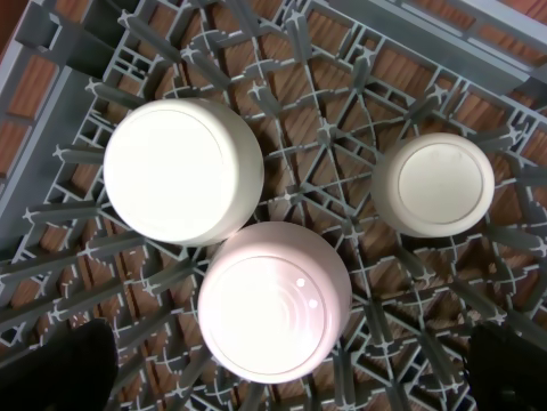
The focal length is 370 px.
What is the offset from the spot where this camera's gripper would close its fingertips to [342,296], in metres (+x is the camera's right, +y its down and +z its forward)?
(0.046, 0.031, 0.173)

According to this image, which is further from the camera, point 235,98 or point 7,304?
point 7,304

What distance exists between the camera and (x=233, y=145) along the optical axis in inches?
10.01

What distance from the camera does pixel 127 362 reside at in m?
0.352

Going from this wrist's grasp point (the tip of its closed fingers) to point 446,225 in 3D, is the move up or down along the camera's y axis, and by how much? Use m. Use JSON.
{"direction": "up", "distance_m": 0.023}

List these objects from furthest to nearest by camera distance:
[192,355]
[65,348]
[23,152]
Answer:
[192,355] → [23,152] → [65,348]

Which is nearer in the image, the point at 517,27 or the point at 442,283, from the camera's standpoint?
the point at 517,27

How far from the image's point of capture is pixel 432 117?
30.8cm

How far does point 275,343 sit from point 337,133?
0.588 feet

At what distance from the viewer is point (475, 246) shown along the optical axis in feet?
1.023

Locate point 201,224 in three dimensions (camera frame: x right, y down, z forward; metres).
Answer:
(-0.049, 0.013, 0.256)

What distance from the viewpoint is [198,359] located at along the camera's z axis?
342 mm

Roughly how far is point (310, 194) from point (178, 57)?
172 mm

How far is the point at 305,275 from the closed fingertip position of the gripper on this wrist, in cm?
15.0

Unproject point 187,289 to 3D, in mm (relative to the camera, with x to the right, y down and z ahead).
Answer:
(-81, 80, 356)

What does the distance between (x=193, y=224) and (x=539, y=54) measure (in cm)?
26.9

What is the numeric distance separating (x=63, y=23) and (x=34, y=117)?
0.254 ft

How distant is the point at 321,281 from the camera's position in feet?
0.807

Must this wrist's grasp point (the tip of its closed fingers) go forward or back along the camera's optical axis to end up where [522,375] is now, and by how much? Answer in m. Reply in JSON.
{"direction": "back", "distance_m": 0.024}

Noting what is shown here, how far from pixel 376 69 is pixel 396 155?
14.8 cm

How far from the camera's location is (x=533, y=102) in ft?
0.963

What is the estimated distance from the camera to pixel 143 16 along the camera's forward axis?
0.337m

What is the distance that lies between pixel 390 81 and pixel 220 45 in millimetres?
155

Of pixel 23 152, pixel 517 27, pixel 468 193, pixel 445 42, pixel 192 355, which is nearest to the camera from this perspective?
pixel 468 193

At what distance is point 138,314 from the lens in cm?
36.7

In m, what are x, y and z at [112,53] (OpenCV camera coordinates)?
(-0.146, -0.138, 0.341)

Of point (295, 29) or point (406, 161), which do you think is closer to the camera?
point (406, 161)
